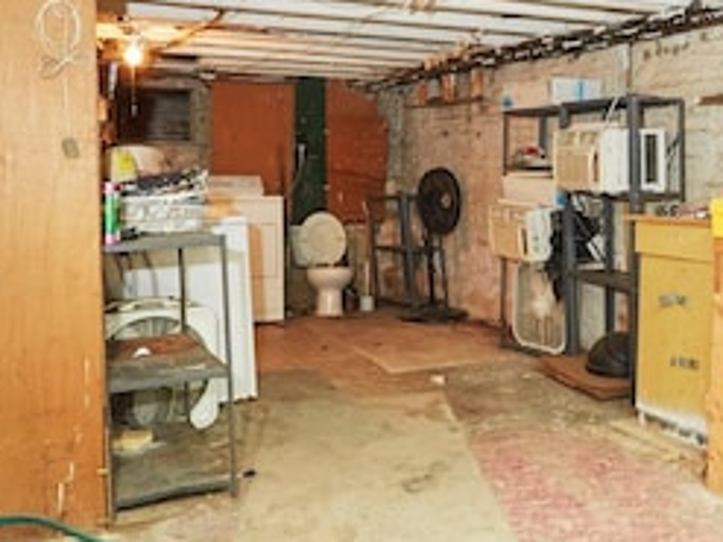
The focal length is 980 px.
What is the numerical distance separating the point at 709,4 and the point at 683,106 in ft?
2.15

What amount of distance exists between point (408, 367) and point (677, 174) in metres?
2.08

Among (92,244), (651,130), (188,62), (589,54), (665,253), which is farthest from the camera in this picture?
(188,62)

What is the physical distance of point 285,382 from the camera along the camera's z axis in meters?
6.02

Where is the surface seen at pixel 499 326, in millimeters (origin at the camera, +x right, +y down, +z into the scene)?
(1092, 439, 7650)

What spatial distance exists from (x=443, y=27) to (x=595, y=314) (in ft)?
6.71

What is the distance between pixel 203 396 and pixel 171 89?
5337mm

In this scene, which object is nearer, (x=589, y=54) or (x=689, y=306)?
(x=689, y=306)

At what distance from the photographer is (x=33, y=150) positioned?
3.54 m

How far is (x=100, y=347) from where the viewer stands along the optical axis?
11.9ft

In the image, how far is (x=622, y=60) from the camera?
238 inches

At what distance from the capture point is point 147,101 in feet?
31.3

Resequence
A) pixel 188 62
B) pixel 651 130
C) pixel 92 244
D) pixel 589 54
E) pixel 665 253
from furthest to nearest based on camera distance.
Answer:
pixel 188 62 > pixel 589 54 > pixel 651 130 > pixel 665 253 > pixel 92 244

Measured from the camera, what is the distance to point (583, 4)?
515 cm

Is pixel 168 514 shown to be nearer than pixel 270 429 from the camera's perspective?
Yes

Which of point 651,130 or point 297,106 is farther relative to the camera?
point 297,106

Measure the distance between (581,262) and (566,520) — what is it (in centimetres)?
313

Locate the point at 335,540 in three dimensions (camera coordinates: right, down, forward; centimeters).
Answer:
(-8, 92, 335)

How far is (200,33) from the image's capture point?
6.61 meters

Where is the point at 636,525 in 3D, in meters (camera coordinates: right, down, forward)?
(0.95, 0.89, 3.24)

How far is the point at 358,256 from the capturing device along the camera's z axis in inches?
379

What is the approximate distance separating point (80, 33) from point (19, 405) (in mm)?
1247

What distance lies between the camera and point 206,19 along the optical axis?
6042 millimetres
